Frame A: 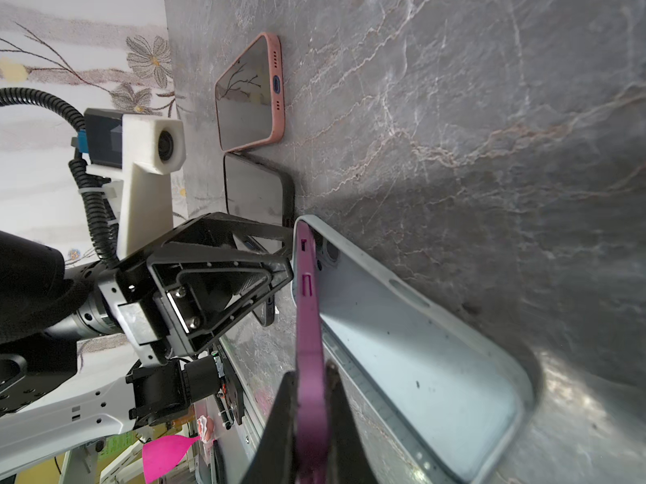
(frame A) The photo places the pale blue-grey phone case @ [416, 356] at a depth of 13.3 cm.
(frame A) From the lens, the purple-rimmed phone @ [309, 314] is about 9.3 cm away.
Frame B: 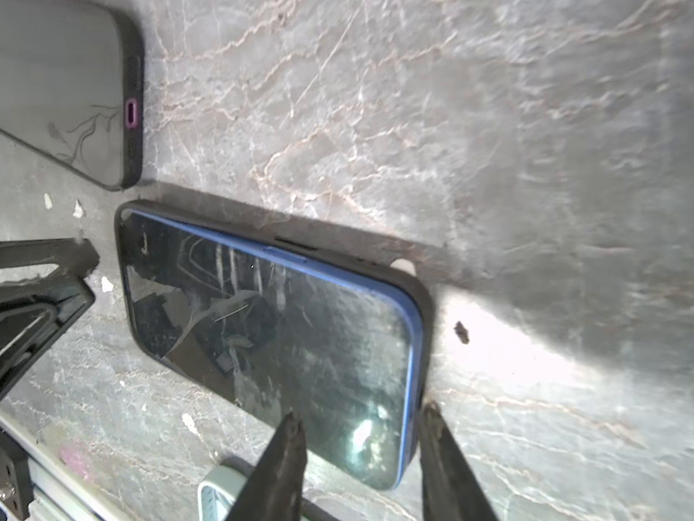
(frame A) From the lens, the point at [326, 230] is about 17.9 cm away.
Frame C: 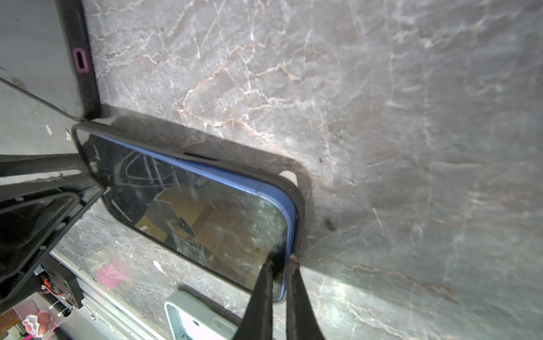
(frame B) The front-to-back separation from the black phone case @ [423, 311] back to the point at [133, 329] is 8.0 cm.
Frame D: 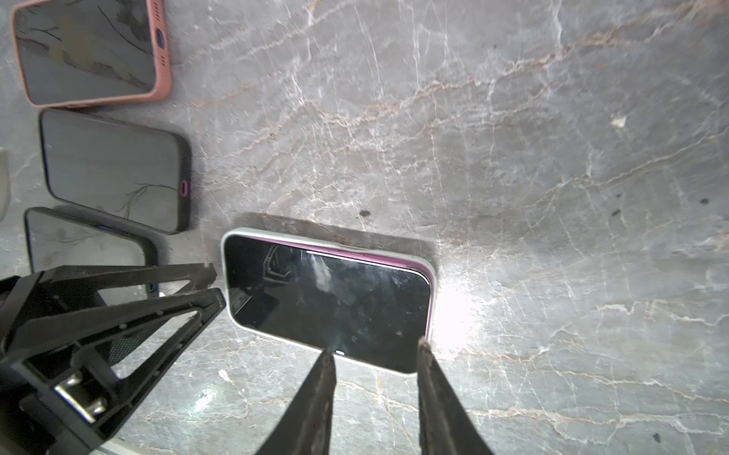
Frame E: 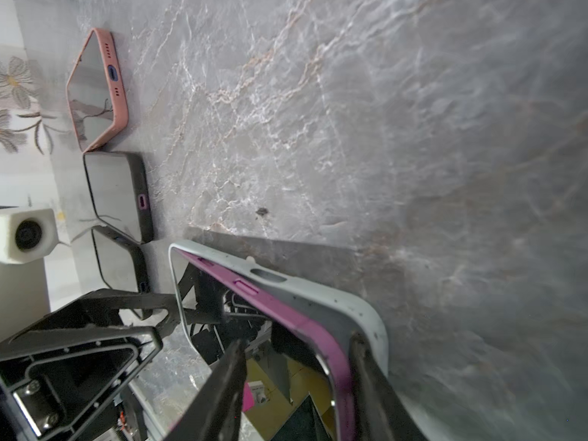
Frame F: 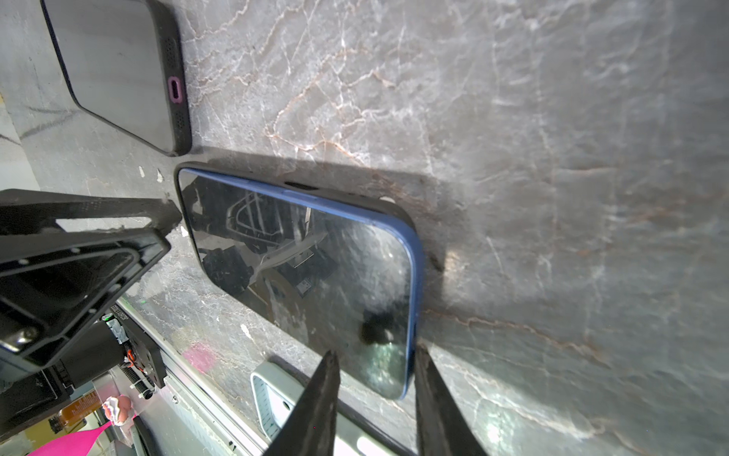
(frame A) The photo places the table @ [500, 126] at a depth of 9.4 cm.
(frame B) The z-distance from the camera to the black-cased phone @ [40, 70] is 18.1 cm.
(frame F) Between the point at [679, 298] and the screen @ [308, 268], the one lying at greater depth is the screen @ [308, 268].
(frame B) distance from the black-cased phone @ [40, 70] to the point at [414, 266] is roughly 19.4 cm
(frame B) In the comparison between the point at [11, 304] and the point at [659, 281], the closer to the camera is the point at [659, 281].
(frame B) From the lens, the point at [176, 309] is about 18.0 cm away.
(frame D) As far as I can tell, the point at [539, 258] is 14.4 cm from the camera.
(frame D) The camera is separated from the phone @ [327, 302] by 17.0 cm.
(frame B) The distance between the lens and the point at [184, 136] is 16.3 cm.
